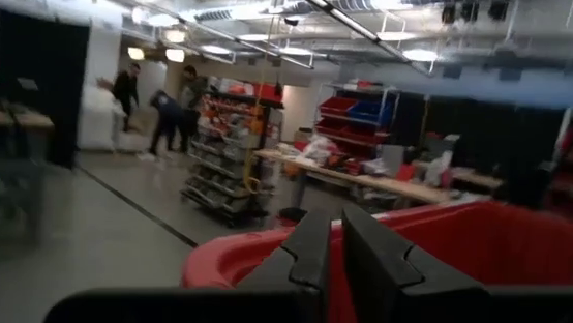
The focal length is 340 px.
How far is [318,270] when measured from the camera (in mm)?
63

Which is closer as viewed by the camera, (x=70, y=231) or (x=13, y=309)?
(x=13, y=309)

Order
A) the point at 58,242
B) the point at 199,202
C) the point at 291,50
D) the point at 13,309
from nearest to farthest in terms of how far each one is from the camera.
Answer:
the point at 13,309
the point at 58,242
the point at 199,202
the point at 291,50

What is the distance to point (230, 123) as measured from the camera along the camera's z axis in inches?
130.52

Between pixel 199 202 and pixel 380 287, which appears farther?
pixel 199 202

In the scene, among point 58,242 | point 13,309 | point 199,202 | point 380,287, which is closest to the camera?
point 380,287

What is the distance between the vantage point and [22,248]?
2.13 meters

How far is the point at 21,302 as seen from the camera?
5.432ft

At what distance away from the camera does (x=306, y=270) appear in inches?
2.49

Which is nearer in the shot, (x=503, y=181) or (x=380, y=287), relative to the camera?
(x=380, y=287)

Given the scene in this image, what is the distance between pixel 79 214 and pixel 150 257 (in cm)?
91.6

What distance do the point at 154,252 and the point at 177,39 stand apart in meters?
3.89

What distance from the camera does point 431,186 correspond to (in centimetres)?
239.4

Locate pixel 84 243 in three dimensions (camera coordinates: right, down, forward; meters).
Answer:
(-1.369, 0.560, 2.333)

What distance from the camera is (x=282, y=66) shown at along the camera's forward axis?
5164 millimetres

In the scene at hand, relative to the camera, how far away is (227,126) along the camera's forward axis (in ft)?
10.99

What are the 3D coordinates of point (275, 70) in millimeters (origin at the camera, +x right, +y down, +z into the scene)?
(-158, -1396, 5204)

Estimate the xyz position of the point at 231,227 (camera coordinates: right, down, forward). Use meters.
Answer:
(-0.499, 0.600, 3.084)

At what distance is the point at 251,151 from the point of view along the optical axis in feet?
10.59

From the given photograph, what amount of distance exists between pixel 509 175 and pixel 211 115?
2938mm

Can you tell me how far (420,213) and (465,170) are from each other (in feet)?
11.15

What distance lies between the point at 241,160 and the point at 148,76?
110.76 inches

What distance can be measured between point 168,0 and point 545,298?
5.63 m
